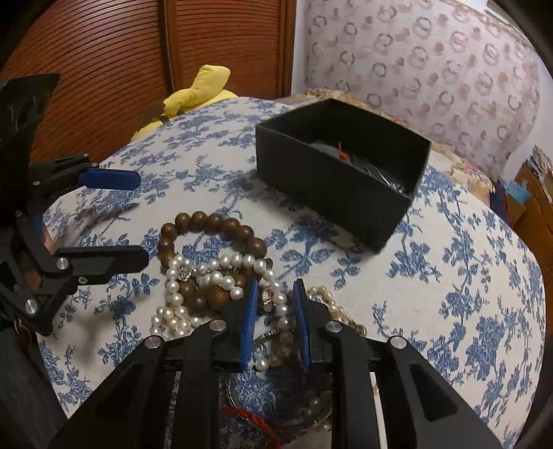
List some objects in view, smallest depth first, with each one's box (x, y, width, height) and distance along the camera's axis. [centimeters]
black open box: [256, 99, 174, 153], 13.3 cm
yellow plush toy: [131, 65, 106, 76], 50.3 cm

